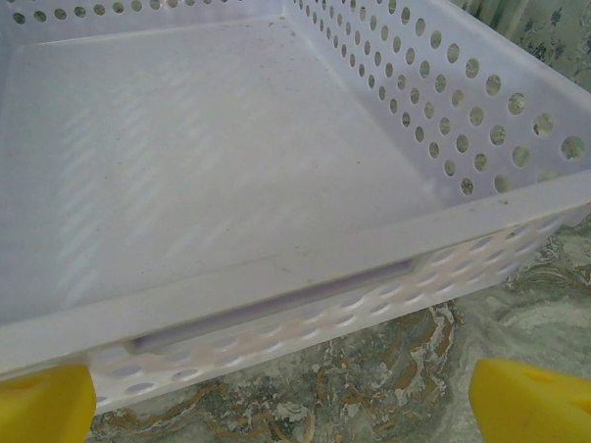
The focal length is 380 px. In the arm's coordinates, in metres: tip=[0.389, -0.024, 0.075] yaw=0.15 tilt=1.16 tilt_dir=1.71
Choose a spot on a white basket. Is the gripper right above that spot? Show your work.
White basket: at (217, 186)
Going straight down, the gripper lands at: (280, 440)
Offset right in the image ≈ -0.034 m
Offset up in the image ≈ 0.125 m
Image right, in the arm's axes = (cos(yaw), sin(yaw)) = (cos(0.15), sin(0.15)) = (0.989, 0.149)
Image up, in the arm's axes = (-sin(yaw), cos(yaw)) = (-0.149, 0.989)
Move = offset right × image right + offset up × image up = -0.034 × (0.989, 0.149) + 0.125 × (-0.149, 0.989) = (-0.052, 0.119) m
Target = tip + move = (0.389, -0.024) + (-0.052, 0.119) = (0.337, 0.095) m
Distance to move = √((-0.052)² + 0.119²) = 0.130 m
Lined up (within 0.02 m)? 0.130 ≥ 0.02, so no
